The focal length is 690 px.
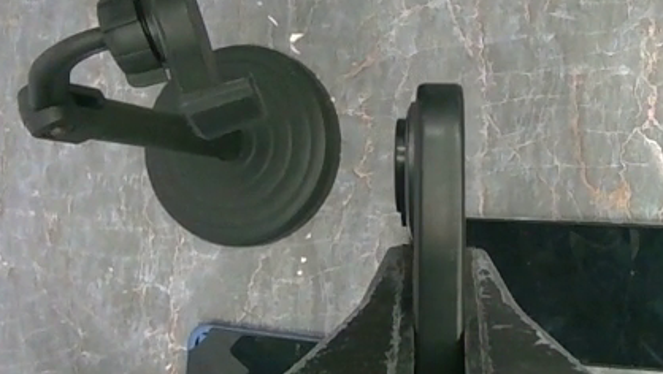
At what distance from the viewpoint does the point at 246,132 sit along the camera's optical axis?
15.41 inches

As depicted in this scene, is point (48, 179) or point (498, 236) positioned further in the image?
point (48, 179)

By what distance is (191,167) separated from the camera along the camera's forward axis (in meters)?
0.41

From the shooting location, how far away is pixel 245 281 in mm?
401

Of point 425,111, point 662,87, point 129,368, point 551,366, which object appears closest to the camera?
point 551,366

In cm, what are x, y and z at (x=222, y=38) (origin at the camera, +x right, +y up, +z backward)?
(-6.0, 8.6, -41.2)

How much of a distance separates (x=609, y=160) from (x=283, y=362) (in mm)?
205

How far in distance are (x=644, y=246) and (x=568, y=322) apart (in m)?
0.05

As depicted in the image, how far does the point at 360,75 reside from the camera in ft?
1.25

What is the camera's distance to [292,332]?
1.279 feet

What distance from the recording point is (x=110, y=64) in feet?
1.44

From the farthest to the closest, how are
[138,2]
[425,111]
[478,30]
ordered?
[478,30], [138,2], [425,111]

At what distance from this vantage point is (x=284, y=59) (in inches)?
15.49

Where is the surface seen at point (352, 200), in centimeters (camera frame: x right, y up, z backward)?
(1.3, -0.7, -38.1)

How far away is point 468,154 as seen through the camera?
0.36 meters

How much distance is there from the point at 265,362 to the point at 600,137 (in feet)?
0.71

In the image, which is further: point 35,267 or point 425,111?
point 35,267

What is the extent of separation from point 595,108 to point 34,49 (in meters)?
0.34

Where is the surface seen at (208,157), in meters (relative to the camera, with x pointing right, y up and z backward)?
(-0.066, 0.017, -0.400)

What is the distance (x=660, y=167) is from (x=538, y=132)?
65 mm

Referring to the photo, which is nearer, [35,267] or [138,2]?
[138,2]

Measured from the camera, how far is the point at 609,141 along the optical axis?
0.33 metres

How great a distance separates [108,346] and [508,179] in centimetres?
25.3
